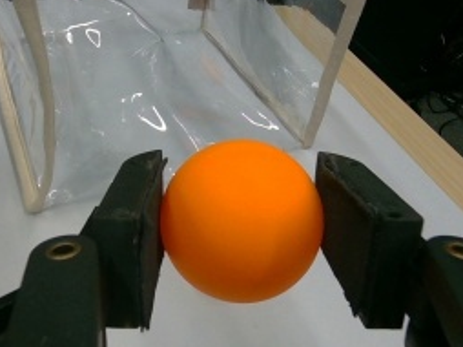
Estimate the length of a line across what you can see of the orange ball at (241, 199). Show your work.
True size ≈ 3.6 cm
Opposite edges: (241, 141), (241, 302)
Size in pixels = 302 - 141 = 161 px
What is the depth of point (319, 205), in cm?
9.1
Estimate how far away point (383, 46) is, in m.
1.52
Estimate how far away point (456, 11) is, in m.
1.35
